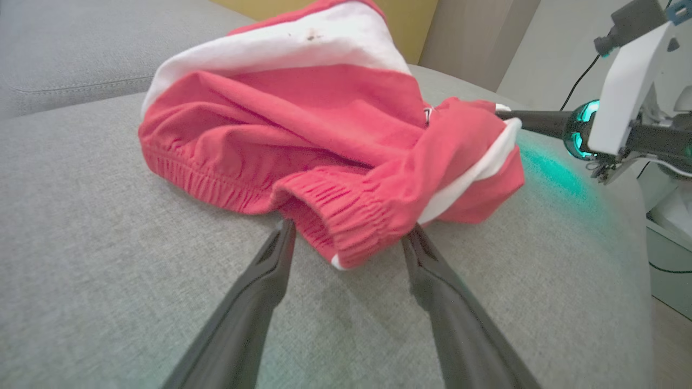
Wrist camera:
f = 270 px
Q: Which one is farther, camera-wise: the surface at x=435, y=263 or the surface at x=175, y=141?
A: surface at x=175, y=141
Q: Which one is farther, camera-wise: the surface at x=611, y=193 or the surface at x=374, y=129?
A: surface at x=611, y=193
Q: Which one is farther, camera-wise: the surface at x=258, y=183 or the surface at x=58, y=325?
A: surface at x=258, y=183
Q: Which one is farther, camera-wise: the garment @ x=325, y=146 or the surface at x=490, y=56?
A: surface at x=490, y=56
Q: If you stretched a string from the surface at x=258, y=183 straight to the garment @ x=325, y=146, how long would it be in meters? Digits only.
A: 0.047
